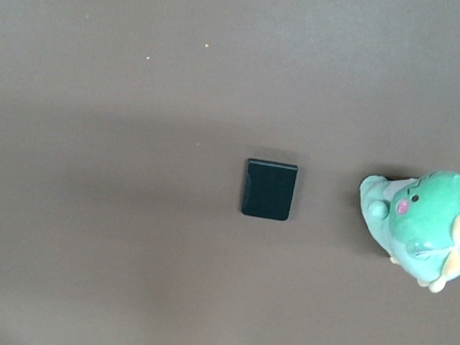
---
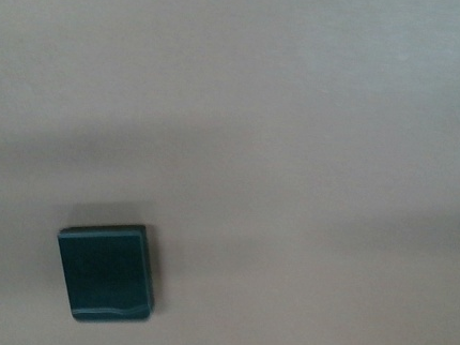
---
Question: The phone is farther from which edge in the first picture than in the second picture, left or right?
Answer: Left

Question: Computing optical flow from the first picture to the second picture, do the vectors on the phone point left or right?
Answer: Left

